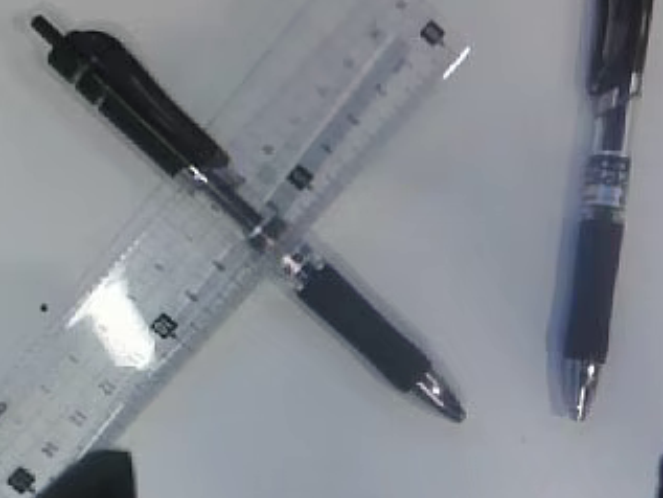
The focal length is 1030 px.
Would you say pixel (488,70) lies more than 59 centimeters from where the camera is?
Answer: No.
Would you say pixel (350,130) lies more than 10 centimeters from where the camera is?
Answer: Yes.
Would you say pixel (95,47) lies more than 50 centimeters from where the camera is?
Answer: No.
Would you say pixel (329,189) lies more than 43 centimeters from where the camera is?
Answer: No.
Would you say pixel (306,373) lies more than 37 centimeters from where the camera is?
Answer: No.
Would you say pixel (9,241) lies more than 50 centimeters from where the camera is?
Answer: No.
